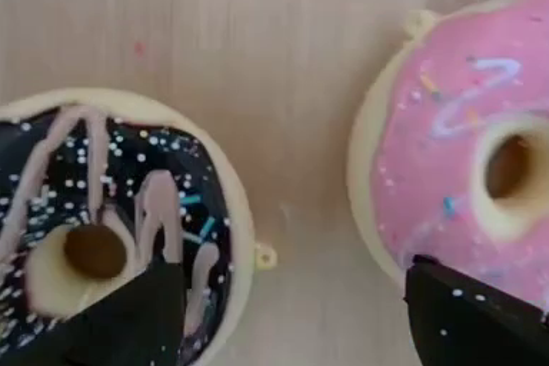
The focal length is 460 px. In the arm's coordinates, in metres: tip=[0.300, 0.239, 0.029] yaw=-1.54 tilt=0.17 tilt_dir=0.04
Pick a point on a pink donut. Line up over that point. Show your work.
Pink donut: at (542, 60)
Going straight down, the gripper lands at: (288, 242)
Error right in the image ~ 0.053 m
Error up in the image ~ 0.049 m
Image right, in the arm's axes = (cos(yaw), sin(yaw)) = (cos(-1.54), sin(-1.54)) = (0.031, -1.000)
Image up, in the arm's axes = (-sin(yaw), cos(yaw)) = (1.000, 0.031)
Move = error right * image right + error up * image up = 0.053 * (0.031, -1.000) + 0.049 * (1.000, 0.031) = (0.051, -0.051) m
New position = tip + move = (0.300, 0.239) + (0.051, -0.051) = (0.351, 0.188) m
Length of the move = sqrt(0.051**2 + (-0.051)**2) = 0.072 m
Lined up before moving (within 0.02 m)? 0.072 >= 0.02, so no
